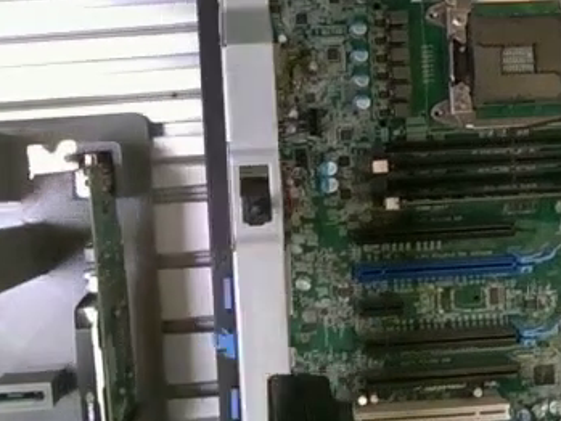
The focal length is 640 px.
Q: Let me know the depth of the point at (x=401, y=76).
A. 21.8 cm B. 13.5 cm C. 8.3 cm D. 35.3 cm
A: D
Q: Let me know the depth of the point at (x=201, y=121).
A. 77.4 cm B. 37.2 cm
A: B
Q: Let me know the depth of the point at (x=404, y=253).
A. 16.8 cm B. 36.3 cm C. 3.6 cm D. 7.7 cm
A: B
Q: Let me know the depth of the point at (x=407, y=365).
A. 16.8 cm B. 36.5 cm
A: B
